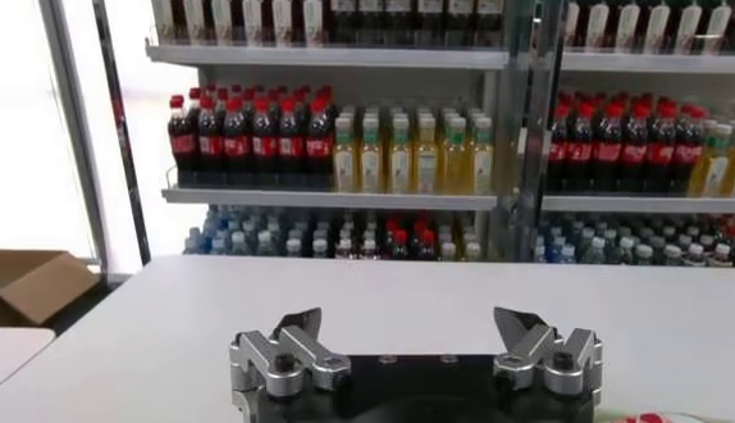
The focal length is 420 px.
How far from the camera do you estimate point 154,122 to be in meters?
1.721

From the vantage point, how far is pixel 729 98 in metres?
1.335

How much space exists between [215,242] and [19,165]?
1.283 m

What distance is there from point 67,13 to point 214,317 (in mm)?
1733

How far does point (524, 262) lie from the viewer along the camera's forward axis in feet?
3.363

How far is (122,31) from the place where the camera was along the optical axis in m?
1.626

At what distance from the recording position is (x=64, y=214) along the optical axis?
1938 millimetres

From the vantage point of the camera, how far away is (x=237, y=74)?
4.495 ft

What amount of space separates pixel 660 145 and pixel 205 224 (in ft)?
4.297

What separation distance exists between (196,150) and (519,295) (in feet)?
3.012

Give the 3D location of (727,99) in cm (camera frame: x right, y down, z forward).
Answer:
(120.8, -37.5, 133.5)

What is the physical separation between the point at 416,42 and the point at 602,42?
470 mm

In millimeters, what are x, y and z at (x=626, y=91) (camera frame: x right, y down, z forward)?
(843, -388, 1316)

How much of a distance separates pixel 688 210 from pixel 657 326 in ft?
2.693

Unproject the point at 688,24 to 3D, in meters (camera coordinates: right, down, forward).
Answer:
(0.790, -0.458, 0.986)

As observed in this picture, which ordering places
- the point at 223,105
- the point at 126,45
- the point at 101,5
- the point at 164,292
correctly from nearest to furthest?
the point at 164,292, the point at 101,5, the point at 223,105, the point at 126,45

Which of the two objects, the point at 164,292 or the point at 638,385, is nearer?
the point at 638,385

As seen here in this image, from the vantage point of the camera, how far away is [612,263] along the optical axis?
3.792ft

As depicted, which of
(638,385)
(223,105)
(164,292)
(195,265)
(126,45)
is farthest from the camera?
(126,45)

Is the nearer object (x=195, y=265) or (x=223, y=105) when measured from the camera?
(x=195, y=265)

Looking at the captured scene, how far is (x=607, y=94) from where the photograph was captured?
131.2 centimetres

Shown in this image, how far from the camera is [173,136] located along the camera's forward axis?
111.4 centimetres
